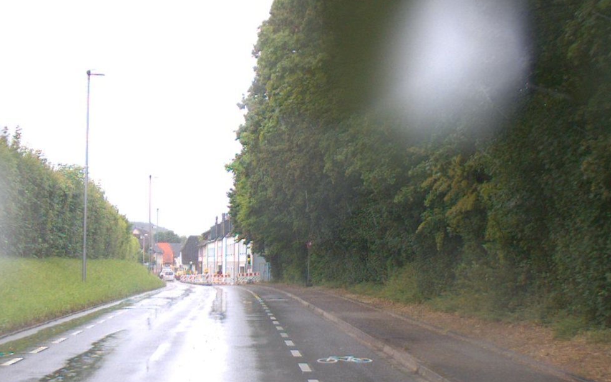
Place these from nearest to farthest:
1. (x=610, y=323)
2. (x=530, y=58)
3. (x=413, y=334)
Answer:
(x=530, y=58), (x=610, y=323), (x=413, y=334)

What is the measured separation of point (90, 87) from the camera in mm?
39277

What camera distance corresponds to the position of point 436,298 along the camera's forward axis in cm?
2466

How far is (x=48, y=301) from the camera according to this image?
25.8 m

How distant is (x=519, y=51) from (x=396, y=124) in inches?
406

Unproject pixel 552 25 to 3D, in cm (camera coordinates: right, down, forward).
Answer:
(309, -198, 1291)

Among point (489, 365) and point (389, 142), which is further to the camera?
point (389, 142)

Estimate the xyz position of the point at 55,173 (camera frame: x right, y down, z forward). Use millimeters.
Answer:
(-10835, -724, 43343)

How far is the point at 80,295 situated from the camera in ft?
104

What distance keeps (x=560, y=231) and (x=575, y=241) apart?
60 cm

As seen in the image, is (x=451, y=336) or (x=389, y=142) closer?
(x=451, y=336)

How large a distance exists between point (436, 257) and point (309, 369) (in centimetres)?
1303

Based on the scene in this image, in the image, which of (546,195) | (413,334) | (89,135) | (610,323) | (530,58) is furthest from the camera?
(89,135)

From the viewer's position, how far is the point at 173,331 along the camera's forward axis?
66.8 feet

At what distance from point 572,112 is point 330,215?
81.9ft

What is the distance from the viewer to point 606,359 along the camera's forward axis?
12.5m

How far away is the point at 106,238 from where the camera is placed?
67024 millimetres

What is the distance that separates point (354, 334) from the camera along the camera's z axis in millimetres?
19489

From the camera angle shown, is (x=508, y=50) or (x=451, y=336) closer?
(x=508, y=50)

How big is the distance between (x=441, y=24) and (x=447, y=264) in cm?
1203

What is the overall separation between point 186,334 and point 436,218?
6.99 metres

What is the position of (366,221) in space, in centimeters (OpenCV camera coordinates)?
(197, 95, 3271)

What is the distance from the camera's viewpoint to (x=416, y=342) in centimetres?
1655
